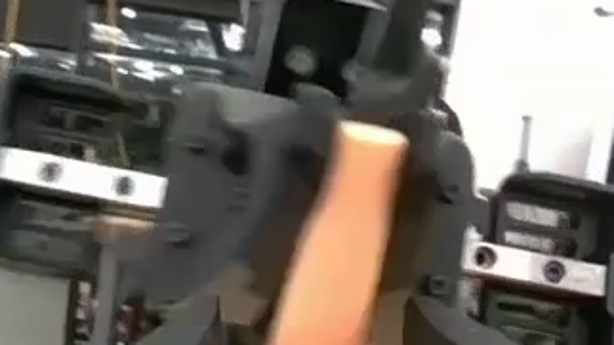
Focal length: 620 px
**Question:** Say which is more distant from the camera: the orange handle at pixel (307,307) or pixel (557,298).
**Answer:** pixel (557,298)

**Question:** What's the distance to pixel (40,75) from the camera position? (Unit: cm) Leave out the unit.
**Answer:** 17.4

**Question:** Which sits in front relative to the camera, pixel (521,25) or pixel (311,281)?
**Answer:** pixel (311,281)

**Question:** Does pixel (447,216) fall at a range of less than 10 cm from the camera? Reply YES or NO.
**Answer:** NO

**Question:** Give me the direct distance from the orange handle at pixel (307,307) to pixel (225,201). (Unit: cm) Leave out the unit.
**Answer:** 4.8

